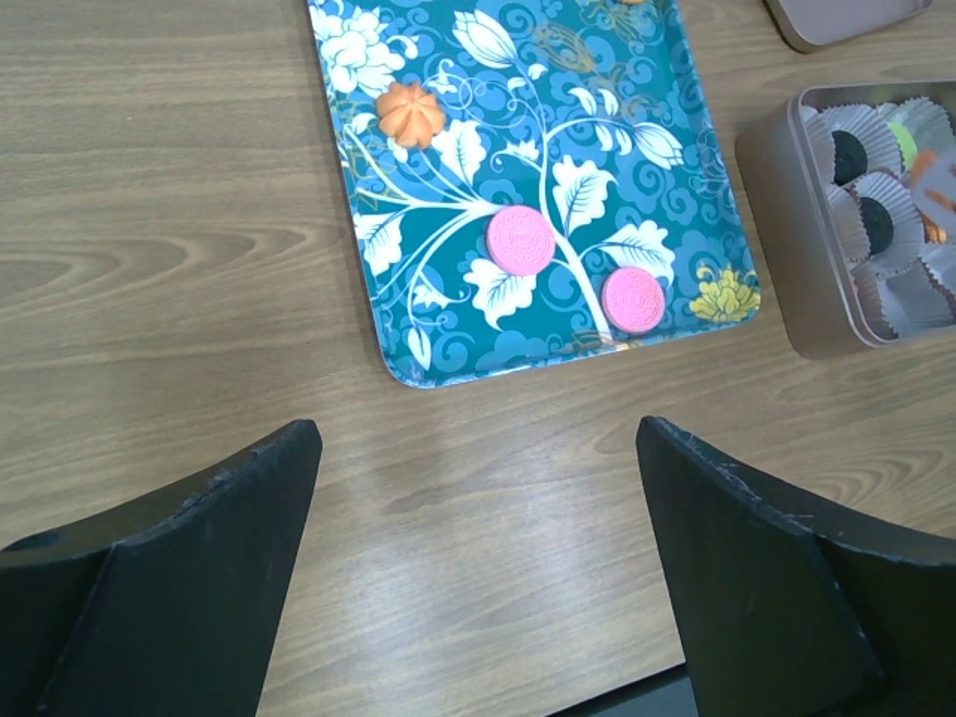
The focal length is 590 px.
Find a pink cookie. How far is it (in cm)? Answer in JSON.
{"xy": [519, 238], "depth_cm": 36.3}
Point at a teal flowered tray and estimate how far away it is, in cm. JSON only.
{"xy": [572, 103], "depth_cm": 39.6}
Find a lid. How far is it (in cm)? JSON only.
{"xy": [811, 26], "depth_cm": 47.4}
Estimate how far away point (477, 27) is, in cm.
38.5
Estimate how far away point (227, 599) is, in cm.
9.7
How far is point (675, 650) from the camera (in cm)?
35.6
